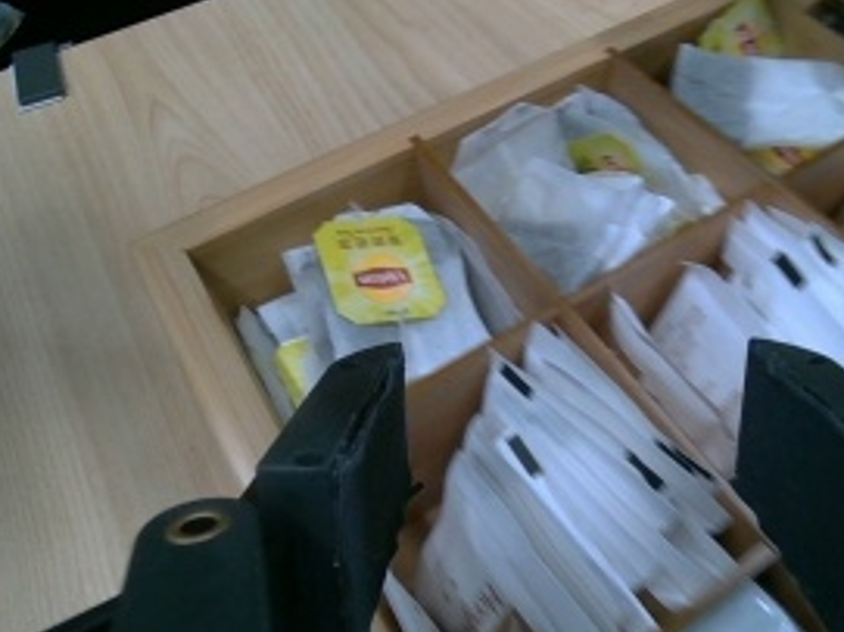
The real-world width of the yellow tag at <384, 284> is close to 27 millimetres.
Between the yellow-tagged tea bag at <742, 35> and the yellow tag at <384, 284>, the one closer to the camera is the yellow tag.
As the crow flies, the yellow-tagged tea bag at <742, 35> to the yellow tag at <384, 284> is 151 millimetres.
